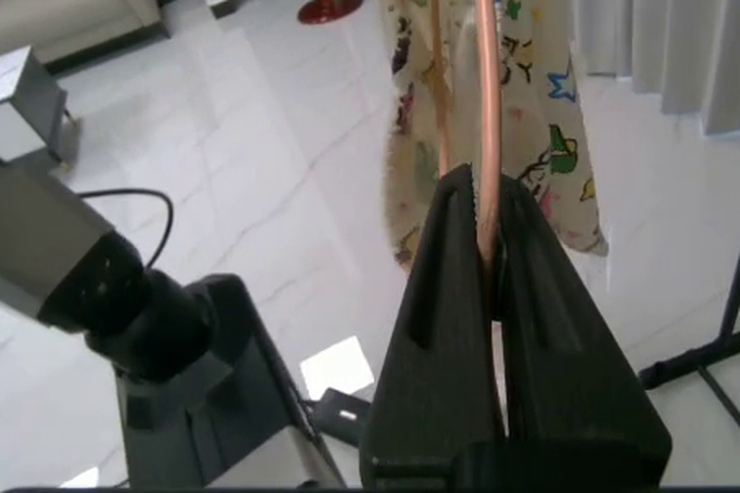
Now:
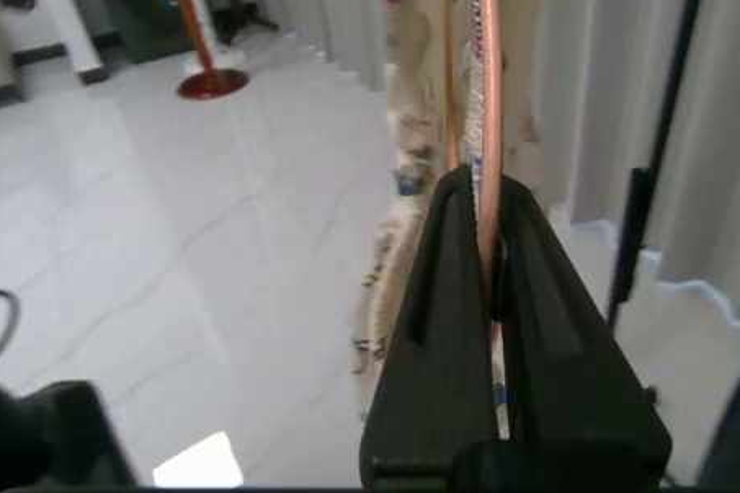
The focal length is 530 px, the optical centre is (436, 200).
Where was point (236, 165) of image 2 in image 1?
[355, 86]
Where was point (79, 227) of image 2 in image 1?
[223, 150]
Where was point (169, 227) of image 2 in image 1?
[298, 148]
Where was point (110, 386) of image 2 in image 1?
[258, 287]
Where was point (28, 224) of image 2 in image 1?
[182, 148]
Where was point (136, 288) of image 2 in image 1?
[274, 203]
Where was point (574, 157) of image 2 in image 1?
[713, 60]
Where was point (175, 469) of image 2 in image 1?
[318, 364]
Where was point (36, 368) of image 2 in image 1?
[199, 271]
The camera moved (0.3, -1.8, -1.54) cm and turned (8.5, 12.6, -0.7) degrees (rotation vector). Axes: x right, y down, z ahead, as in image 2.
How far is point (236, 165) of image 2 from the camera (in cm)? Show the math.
In image 1: (355, 86)
Lens distortion: small
Without the rotation = (355, 86) rotated by (-8.5, -12.6, 0.7) degrees = (233, 161)
Shift in y = 161 - 165 = -4 px, too small to triangulate
Depth by eye: about 231.5 cm
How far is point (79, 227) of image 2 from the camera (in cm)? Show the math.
In image 1: (223, 150)
Lens distortion: small
Without the rotation = (223, 150) rotated by (-8.5, -12.6, 0.7) degrees = (73, 224)
Shift in x = 73 - 79 = -6 px, too small to triangulate
Depth by eye: about 205.6 cm
